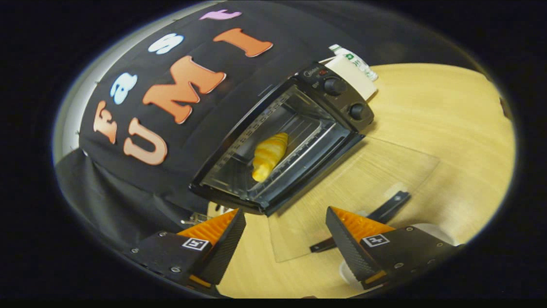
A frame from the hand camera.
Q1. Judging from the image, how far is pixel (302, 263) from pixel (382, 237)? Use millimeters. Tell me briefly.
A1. The direct distance between pixel (302, 263) and pixel (382, 237) works out to 196 millimeters.

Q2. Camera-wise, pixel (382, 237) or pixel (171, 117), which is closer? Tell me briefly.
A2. Comparing pixel (382, 237) and pixel (171, 117), the smaller distance from the camera belongs to pixel (382, 237).

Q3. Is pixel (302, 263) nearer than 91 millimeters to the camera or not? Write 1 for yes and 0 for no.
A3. 0

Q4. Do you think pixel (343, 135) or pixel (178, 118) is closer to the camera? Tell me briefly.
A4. Looking at pixel (343, 135) and pixel (178, 118), what sits nearer the lens is pixel (343, 135).

